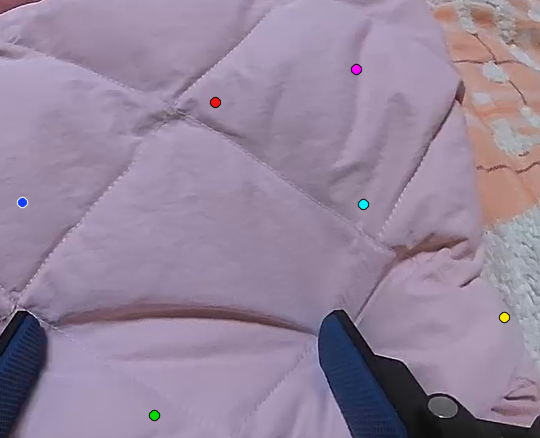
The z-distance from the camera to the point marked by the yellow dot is 11.9 cm.
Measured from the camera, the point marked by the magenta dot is 13.0 cm away.
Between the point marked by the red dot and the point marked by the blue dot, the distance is 6.1 cm.
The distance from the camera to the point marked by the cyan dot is 12.3 cm.
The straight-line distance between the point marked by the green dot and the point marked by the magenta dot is 11.5 cm.
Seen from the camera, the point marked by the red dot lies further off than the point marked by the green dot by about 2.8 cm.
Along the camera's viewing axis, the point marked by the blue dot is 10.2 cm out.
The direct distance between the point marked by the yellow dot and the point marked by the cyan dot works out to 5.9 cm.
